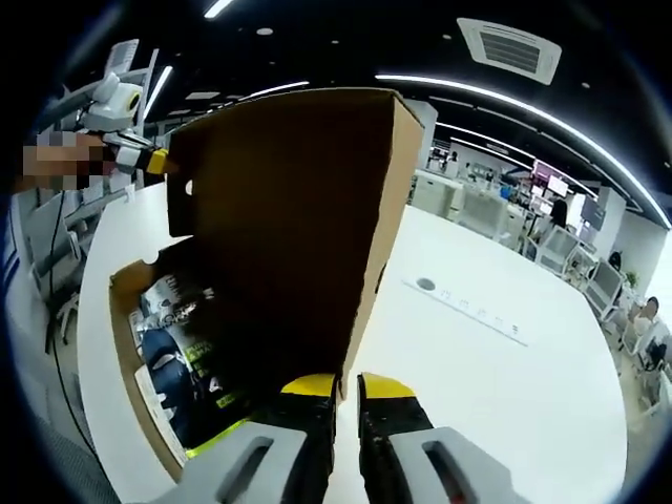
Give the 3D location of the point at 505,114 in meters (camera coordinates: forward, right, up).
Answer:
(3.079, 3.550, 3.458)

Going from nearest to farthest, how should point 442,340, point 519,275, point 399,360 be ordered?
point 399,360 → point 442,340 → point 519,275

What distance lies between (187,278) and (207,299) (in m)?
0.067

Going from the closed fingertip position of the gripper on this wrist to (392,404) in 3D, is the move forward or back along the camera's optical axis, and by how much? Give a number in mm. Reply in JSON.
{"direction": "back", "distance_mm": 55}

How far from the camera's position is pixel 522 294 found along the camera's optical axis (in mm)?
455

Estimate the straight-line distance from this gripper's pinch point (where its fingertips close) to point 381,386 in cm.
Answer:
4.0

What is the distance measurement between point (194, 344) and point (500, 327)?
0.467 metres

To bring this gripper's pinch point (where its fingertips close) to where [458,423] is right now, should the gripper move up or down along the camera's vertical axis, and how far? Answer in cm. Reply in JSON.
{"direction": "down", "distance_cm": 12.3}

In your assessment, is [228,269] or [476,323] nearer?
[228,269]

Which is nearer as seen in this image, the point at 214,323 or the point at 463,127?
the point at 214,323

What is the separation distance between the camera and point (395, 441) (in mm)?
50

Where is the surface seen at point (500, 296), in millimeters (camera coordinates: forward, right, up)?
(429, 360, -64)

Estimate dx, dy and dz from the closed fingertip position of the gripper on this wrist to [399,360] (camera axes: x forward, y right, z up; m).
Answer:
(0.137, 0.057, -0.063)

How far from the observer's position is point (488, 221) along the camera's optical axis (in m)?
1.700

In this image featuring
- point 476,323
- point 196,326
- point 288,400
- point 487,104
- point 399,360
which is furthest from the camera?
point 487,104

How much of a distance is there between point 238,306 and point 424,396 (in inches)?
9.24

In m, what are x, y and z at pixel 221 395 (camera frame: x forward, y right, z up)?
(0.128, -0.095, -0.096)

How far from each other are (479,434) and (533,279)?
24.43 inches

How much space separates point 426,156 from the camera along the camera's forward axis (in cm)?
471.8

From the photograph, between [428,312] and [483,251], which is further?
[483,251]

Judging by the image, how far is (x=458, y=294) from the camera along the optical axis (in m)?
0.412

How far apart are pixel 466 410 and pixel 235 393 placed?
253mm

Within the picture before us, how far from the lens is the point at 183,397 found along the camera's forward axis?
11.4 cm

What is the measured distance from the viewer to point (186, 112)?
12.940 feet

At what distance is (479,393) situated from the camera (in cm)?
22.2

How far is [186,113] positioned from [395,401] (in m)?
7.678

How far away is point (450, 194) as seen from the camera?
2.744 metres
